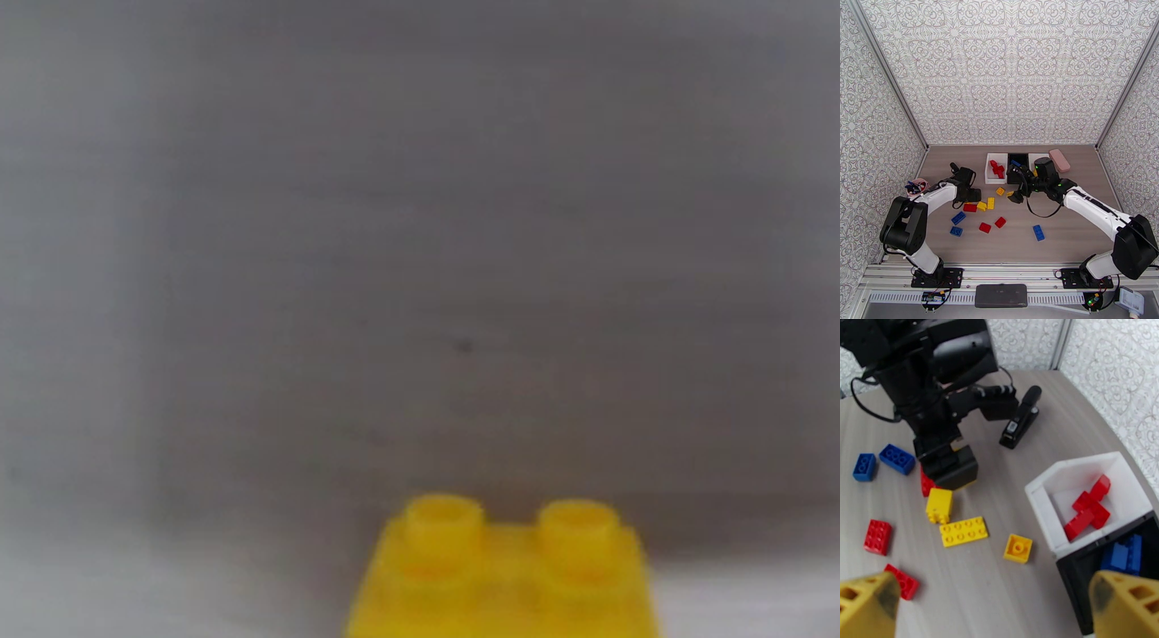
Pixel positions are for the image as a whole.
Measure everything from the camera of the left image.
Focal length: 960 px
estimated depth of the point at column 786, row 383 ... 0.110 m
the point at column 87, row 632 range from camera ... 0.129 m
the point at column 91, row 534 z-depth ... 0.126 m
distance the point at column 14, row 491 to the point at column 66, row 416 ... 0.016 m
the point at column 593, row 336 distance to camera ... 0.112 m
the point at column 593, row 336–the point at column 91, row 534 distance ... 0.075 m
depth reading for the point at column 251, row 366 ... 0.118 m
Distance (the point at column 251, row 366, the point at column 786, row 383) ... 0.067 m
